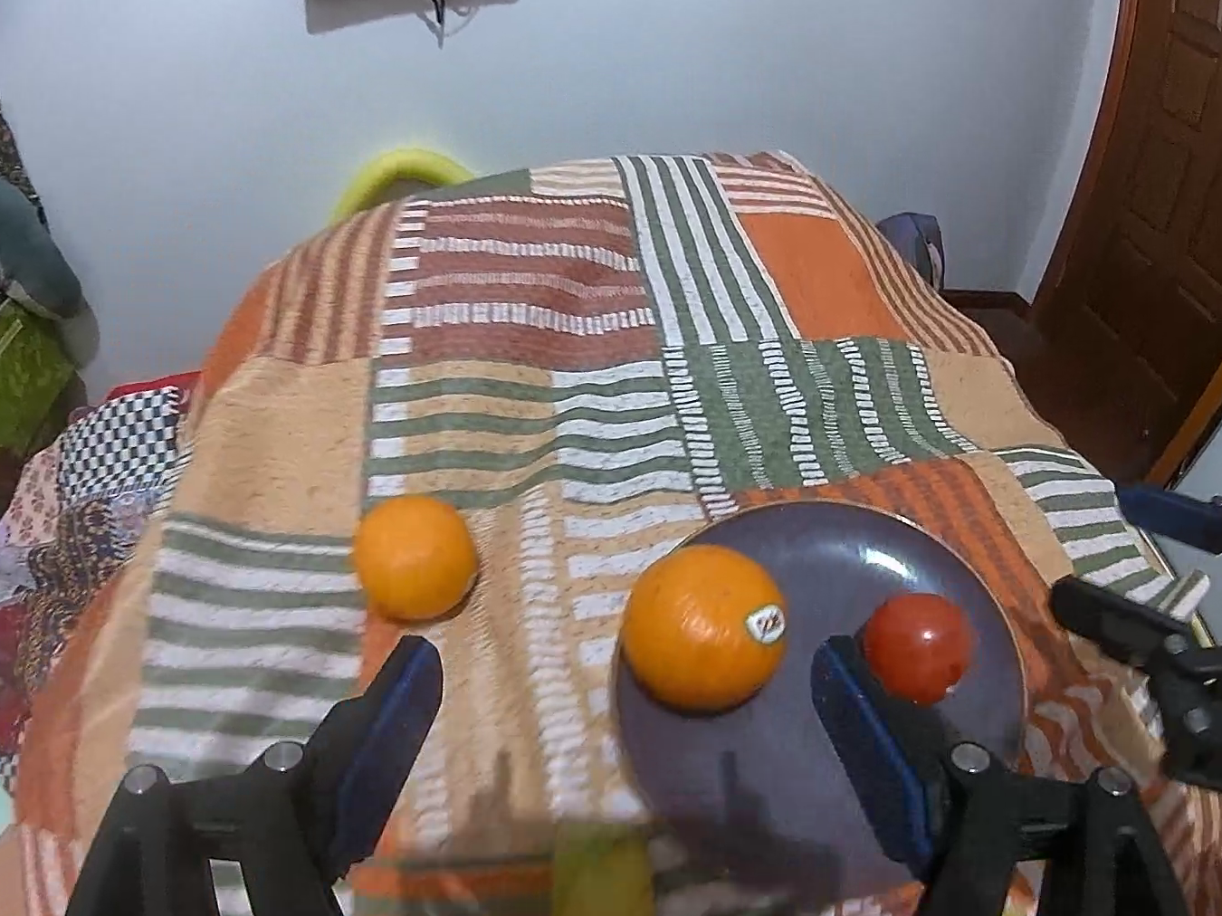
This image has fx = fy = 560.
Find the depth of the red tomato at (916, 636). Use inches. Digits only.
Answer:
8
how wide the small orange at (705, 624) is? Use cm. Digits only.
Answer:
6
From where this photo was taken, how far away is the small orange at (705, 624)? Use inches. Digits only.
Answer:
8
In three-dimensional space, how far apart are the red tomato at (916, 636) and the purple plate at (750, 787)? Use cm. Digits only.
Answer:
9
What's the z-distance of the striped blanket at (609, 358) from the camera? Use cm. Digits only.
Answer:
38
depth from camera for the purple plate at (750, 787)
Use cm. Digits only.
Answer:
20
